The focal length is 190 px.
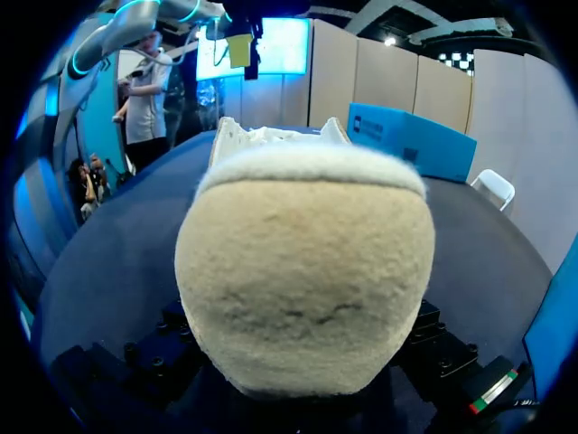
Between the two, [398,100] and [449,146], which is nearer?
[449,146]

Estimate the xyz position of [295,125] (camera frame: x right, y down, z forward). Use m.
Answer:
(-0.064, -1.009, 1.798)

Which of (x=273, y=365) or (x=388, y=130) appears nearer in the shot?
(x=273, y=365)

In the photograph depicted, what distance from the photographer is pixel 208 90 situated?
60.27 inches

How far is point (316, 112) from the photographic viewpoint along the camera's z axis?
5.780ft

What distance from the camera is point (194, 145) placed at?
549 mm

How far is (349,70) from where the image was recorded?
5.316 feet

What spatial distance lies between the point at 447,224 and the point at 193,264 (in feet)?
1.017

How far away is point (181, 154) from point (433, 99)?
2.740m

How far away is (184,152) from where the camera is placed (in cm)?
47.9

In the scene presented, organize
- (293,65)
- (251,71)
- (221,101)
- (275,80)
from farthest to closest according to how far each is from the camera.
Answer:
(221,101), (275,80), (293,65), (251,71)

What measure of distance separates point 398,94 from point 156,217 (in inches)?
103.48

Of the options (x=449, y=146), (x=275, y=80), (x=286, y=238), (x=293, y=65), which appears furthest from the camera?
(x=275, y=80)

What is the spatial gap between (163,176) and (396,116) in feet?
1.712

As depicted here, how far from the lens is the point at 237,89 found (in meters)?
1.629

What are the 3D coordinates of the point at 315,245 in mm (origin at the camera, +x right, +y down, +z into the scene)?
(3, 5, 41)

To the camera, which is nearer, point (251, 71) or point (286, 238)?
point (286, 238)

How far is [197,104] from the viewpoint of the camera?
1565 millimetres

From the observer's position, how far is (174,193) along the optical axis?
0.860 feet

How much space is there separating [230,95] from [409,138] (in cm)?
208.8

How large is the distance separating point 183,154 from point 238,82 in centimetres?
174.3

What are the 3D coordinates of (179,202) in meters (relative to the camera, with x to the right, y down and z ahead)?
(-0.182, -0.029, 0.239)

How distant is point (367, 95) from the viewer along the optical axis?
1.836m
